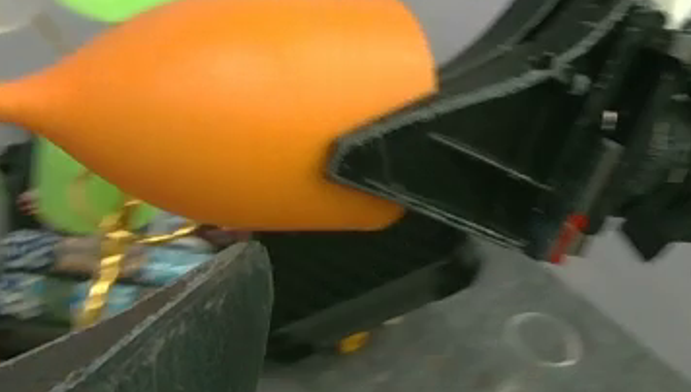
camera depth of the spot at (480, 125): 27.6 centimeters.
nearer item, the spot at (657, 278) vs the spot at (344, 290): The spot at (344, 290).
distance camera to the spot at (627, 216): 33.4 centimeters.
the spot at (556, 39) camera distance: 28.1 centimeters.
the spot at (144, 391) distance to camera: 10.4 centimeters.
